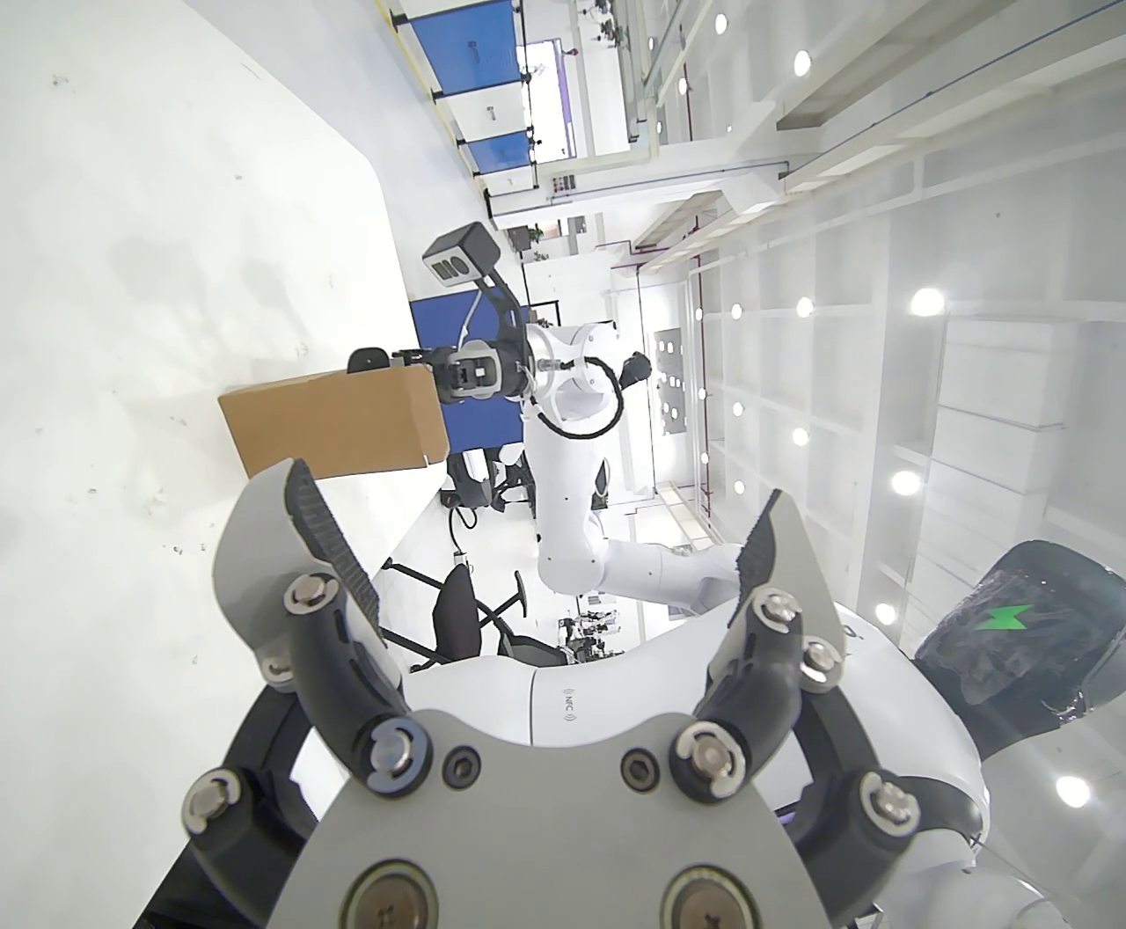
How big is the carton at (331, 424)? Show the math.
Physical size ≈ 17.2 cm
Endpoints: (231, 435), (441, 413)
Size in the image = sqrt((441 - 231)^2 + (435 - 413)^2) = 211 px
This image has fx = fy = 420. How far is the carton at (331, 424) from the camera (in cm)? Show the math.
Distance = focal length * physical size / size in the image = 420 * 17.2 / 211 = 34.2 cm
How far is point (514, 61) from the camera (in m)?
3.890
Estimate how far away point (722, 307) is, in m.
6.879
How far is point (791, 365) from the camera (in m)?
5.788
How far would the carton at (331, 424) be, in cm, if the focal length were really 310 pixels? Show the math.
Distance = focal length * physical size / size in the image = 310 * 17.2 / 211 = 25.3 cm
